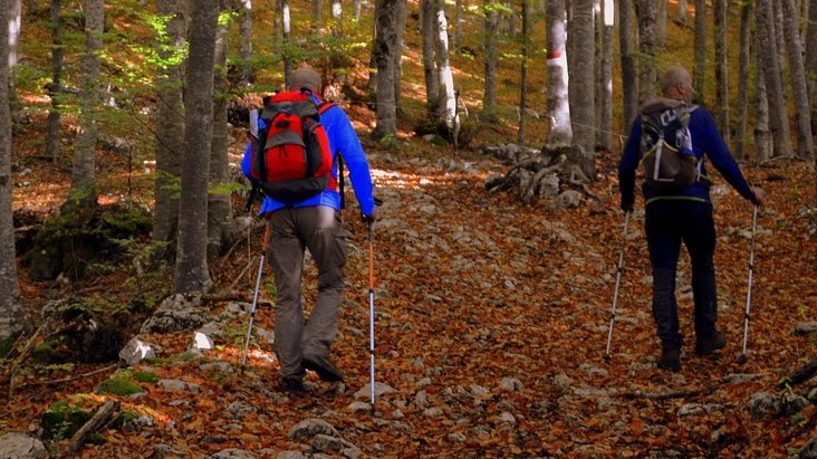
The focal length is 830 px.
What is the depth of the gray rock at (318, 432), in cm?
489.8
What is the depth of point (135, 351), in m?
6.188
